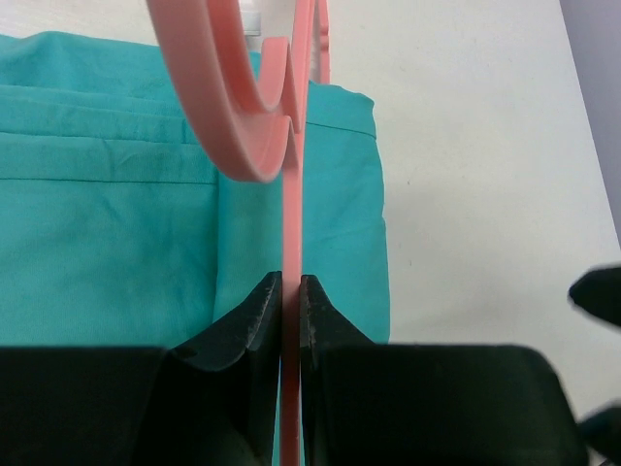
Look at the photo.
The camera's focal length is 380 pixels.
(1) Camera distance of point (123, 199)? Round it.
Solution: roughly 18 cm
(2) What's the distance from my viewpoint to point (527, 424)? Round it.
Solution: roughly 3 cm
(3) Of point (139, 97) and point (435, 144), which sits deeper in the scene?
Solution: point (435, 144)
